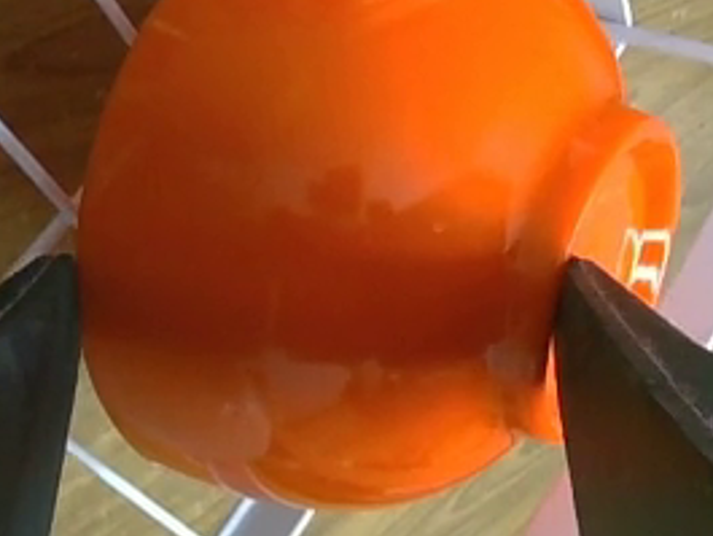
Pixel x=499, y=346 has a depth from the camera of five inches.
The estimated depth of pixel x=706, y=259 from the camera is nine inches.
The depth at pixel x=641, y=232 is seven inches.
